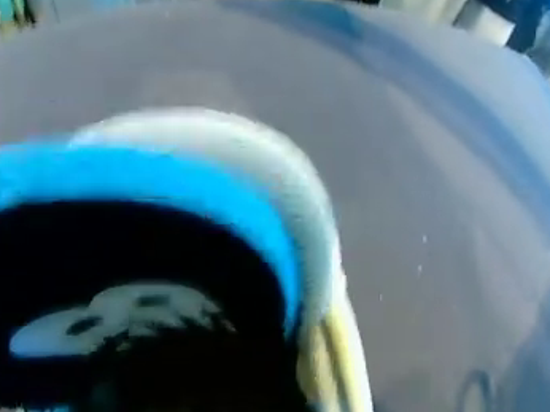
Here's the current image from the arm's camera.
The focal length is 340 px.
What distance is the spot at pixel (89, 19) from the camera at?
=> Maybe 9.3 inches.
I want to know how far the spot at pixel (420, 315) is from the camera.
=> The camera is 6.5 inches from the spot at pixel (420, 315).
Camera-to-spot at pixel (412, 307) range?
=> Looks like 6.5 inches.
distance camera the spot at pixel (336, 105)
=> Its depth is about 8.9 inches.
